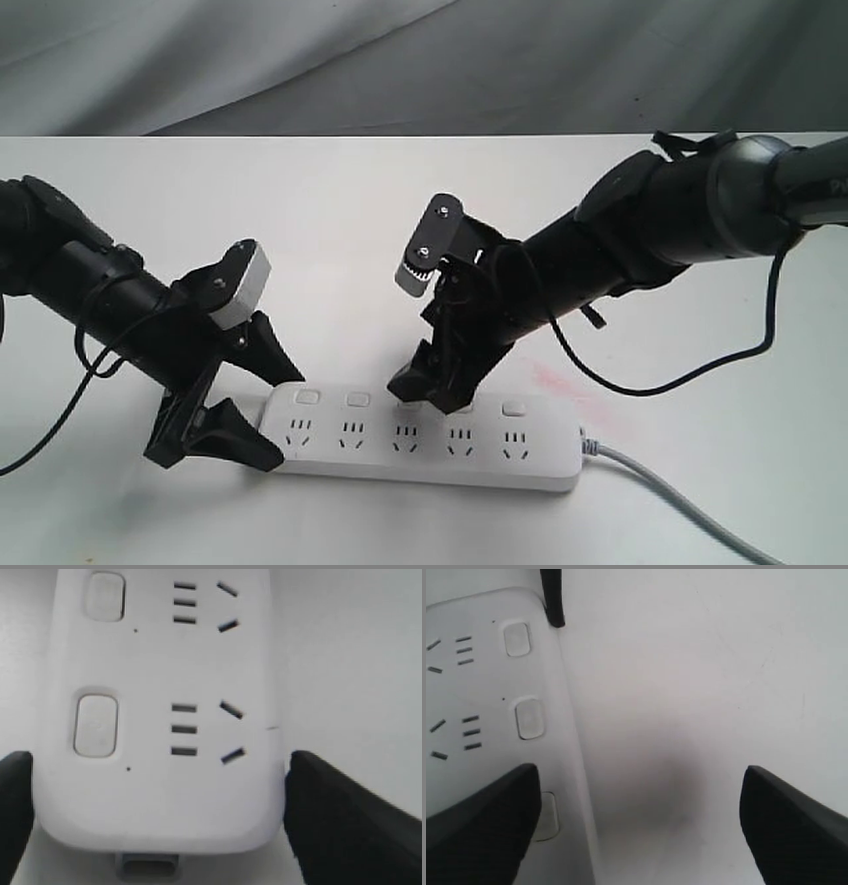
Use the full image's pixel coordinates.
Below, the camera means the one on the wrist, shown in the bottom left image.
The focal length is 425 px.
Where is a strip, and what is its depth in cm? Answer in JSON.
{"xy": [160, 792], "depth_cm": 11.1}
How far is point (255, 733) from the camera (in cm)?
12.0
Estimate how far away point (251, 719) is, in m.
0.121
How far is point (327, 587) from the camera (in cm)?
18.2
